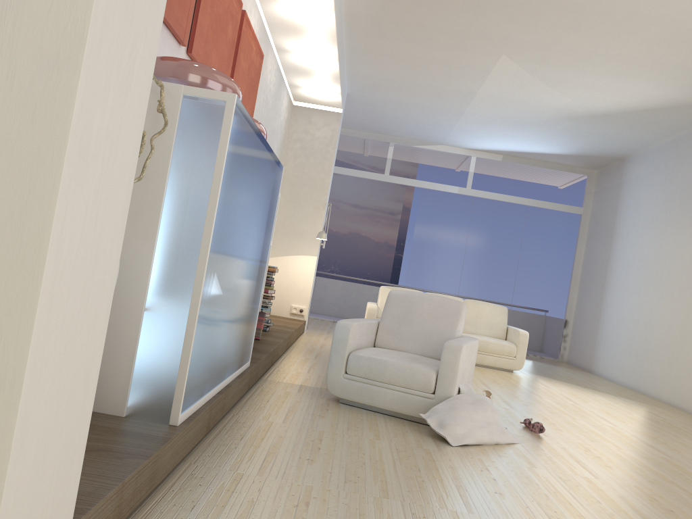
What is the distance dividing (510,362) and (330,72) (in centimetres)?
434

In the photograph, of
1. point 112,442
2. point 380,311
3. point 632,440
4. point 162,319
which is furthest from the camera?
point 380,311

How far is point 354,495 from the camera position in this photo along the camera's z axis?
8.15ft

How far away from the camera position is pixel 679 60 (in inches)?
237

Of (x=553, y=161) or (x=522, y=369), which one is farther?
(x=553, y=161)

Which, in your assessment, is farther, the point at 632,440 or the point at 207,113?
the point at 632,440

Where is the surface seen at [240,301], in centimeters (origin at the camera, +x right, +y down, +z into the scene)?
(-60, 24, 338)

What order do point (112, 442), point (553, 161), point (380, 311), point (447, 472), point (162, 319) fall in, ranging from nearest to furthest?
point (112, 442), point (162, 319), point (447, 472), point (380, 311), point (553, 161)

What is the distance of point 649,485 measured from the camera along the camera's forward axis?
3.42m

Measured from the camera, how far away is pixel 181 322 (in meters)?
2.48

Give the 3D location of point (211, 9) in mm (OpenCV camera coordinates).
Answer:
(-907, -1680, 4032)

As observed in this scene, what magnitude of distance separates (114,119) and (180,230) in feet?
3.87

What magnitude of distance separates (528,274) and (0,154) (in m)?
10.7

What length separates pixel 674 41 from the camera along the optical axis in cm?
564

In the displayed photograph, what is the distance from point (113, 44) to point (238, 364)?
2.67 metres

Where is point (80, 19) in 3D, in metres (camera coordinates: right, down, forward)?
(-0.51, -0.47, 1.16)

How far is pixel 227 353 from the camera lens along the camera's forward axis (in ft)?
10.7

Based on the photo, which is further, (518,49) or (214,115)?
(518,49)

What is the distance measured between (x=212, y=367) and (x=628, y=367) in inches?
292

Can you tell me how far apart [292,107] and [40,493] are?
7.74m

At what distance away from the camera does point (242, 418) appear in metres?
3.37

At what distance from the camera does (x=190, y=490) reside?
2.24 m

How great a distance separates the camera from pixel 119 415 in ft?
8.07
